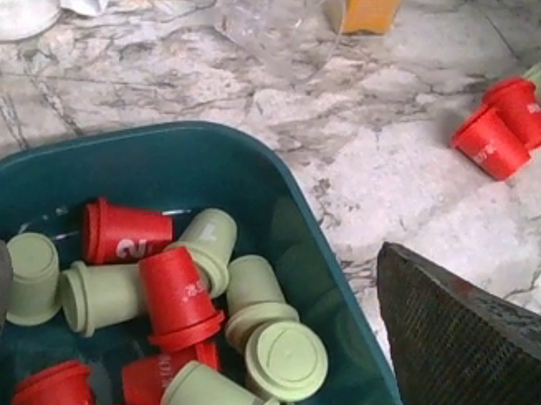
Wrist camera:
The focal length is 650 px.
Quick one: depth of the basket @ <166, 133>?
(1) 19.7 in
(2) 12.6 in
2
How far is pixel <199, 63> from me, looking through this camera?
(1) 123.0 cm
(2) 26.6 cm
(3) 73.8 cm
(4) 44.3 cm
4
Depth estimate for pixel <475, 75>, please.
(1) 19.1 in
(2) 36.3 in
1
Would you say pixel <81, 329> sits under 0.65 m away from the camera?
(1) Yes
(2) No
1
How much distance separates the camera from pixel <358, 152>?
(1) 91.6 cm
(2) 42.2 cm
2
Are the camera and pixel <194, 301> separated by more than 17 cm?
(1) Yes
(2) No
1
